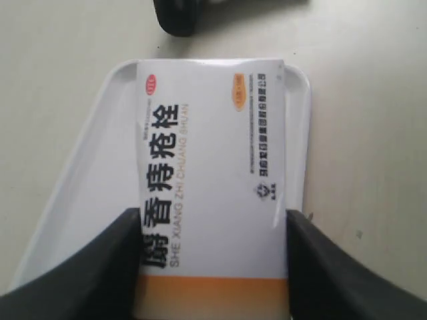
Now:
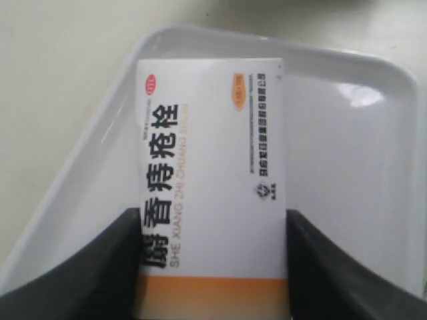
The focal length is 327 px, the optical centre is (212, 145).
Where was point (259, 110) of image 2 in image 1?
moved
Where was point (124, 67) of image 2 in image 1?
[93, 106]
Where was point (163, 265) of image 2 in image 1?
moved
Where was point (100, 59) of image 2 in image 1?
[75, 102]
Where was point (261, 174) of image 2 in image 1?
moved
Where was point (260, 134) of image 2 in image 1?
moved
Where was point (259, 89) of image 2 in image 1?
moved
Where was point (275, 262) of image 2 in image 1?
moved
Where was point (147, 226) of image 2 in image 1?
moved
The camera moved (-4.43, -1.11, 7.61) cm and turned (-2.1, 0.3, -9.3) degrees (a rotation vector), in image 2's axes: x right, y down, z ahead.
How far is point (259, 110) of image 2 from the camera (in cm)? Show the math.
Same point in image 1: it moved, so can't triangulate
Estimated depth ≈ 11.6 cm
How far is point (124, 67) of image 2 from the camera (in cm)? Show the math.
Same point in image 1: (93, 106)
Lens distortion: small
Without the rotation = (93, 106) rotated by (2.1, -0.3, 9.3) degrees = (99, 75)
Shift in x = 99 - 124 = -25 px
Pixels from centre = 99 - 212 = -113 px
Depth = (focal length · move right - pixels from centre · move ahead) / shift = (327 · (-4.43) - (-113) · 7.61) / (-25) = (-1448.61 - (-859.93)) / (-25) = -588.68 / (-25) = 23.5 cm
